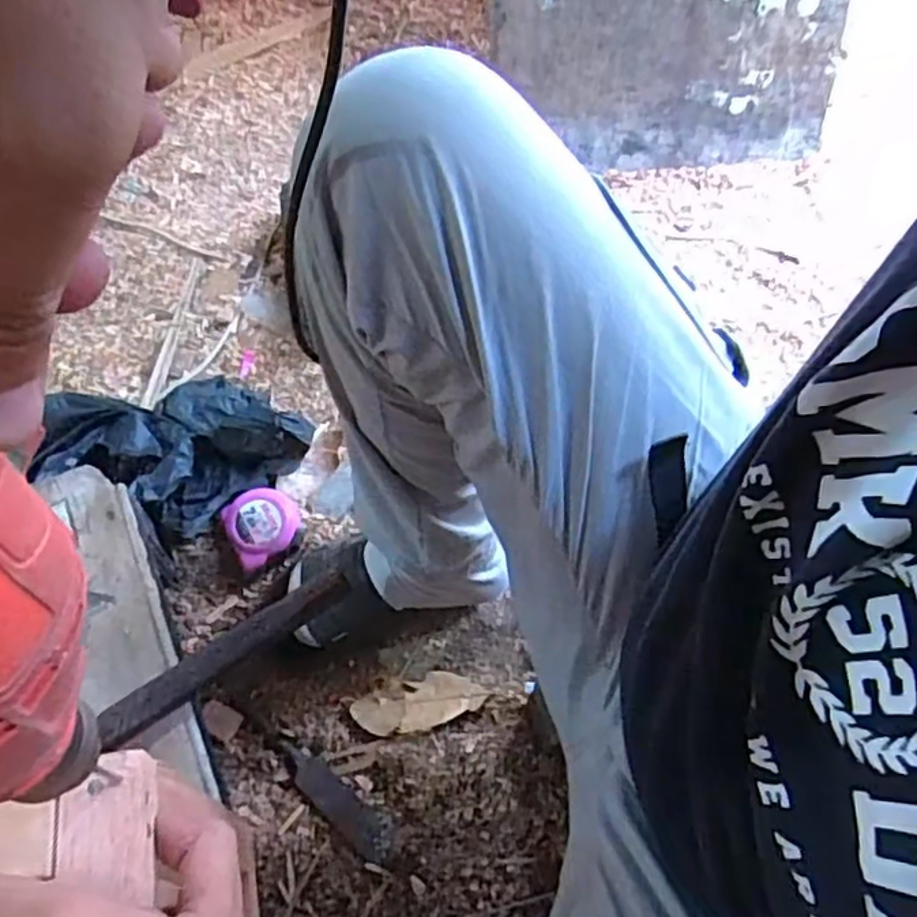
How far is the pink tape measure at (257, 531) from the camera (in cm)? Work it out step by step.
Opposite edges: (228, 545), (300, 508)
Real size ≈ 8.7 cm
Size in pixels = sqrt((300 - 228)^2 + (545 - 508)^2) = 81 px
Focal length ≈ 760 px
Distance from the camera = focal length * real size / size in pixels = 760 * 8.7 / 81 = 81.6 cm
